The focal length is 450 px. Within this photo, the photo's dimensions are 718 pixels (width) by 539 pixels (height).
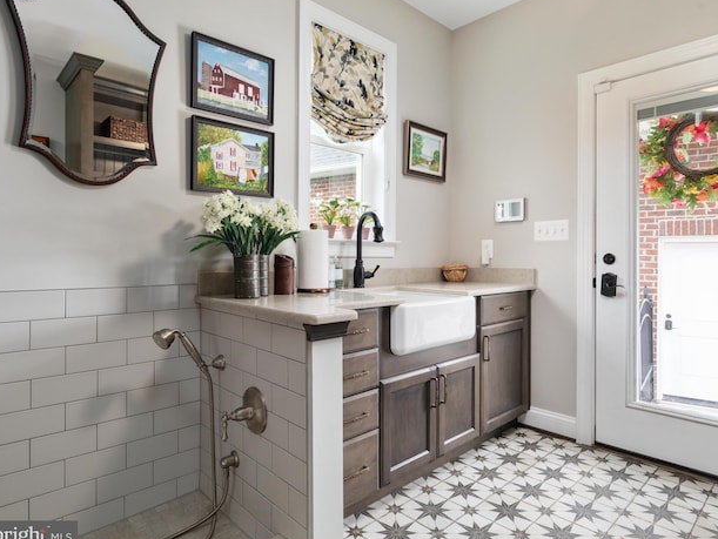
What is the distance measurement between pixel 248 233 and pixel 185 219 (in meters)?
0.33

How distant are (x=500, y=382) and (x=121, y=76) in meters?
2.41

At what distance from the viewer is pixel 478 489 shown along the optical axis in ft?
6.88

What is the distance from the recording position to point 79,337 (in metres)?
1.70

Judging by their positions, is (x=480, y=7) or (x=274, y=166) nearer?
(x=274, y=166)

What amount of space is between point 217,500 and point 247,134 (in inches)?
64.3

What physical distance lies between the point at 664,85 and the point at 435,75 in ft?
4.64

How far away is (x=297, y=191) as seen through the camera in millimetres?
2355

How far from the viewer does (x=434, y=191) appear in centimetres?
319

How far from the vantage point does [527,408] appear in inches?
113

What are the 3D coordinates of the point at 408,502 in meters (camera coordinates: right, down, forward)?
(0.22, 1.03, 2.00)

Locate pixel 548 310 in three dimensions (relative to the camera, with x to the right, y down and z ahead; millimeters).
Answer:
(1186, 257, 2817)

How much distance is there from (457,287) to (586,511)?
1.25m

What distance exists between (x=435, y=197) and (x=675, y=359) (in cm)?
171

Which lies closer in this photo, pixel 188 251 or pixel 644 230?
pixel 188 251

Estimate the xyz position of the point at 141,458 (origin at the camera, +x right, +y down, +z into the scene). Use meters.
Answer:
(-0.89, 0.78, 1.86)

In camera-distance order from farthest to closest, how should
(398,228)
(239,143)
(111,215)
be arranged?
(398,228) → (239,143) → (111,215)

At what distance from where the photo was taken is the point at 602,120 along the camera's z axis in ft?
8.44

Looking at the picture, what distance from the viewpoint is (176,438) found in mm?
1956

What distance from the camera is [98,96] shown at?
171cm

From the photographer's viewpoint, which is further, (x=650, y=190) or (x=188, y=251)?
(x=650, y=190)

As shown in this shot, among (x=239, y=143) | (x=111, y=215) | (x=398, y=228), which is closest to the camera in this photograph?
(x=111, y=215)

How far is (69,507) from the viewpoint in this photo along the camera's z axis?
5.51 ft
